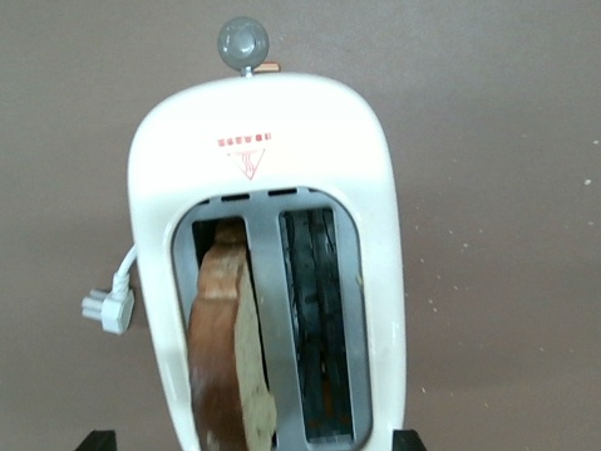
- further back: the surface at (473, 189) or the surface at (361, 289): the surface at (473, 189)
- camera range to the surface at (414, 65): 0.365 m
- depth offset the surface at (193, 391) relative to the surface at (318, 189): -0.049 m
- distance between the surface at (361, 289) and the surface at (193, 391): 0.094 m
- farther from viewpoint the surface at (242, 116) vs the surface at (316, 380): the surface at (316, 380)
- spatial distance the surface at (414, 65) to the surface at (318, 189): 0.192 m
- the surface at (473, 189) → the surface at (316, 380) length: 0.214 m
